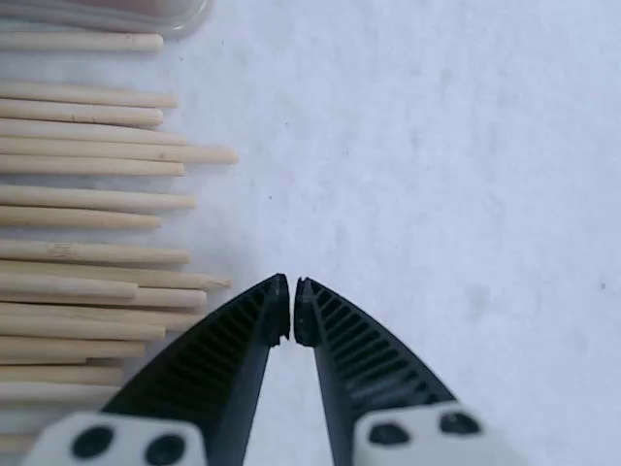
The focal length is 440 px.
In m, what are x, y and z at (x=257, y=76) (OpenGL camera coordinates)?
(-0.024, 0.059, -0.165)

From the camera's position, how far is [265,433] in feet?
0.48

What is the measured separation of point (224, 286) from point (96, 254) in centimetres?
4.1

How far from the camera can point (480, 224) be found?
0.18m

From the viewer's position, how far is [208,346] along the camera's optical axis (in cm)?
10.3

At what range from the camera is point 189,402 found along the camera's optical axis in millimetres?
85

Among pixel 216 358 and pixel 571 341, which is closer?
pixel 216 358

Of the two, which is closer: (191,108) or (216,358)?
(216,358)

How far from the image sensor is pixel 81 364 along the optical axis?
136 millimetres

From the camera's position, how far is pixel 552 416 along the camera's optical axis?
0.567 ft

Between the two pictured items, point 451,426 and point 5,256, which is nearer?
point 451,426

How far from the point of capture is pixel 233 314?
0.12m

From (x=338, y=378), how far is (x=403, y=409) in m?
0.01

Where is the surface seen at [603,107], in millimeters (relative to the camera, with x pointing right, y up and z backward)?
(131, 59, -204)

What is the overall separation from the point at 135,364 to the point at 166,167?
0.211 feet

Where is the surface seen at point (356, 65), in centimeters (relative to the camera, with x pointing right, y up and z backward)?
(1.4, 6.8, -17.7)

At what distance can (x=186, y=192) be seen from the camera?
15.0cm

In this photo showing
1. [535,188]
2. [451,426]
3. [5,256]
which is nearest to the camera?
[451,426]

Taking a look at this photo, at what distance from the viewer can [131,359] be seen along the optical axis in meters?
0.14

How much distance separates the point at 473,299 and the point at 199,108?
0.415ft

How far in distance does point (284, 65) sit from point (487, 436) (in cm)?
14.3

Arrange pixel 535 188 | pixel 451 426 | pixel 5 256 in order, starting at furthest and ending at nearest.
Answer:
1. pixel 535 188
2. pixel 5 256
3. pixel 451 426

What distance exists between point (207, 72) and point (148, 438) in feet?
0.42
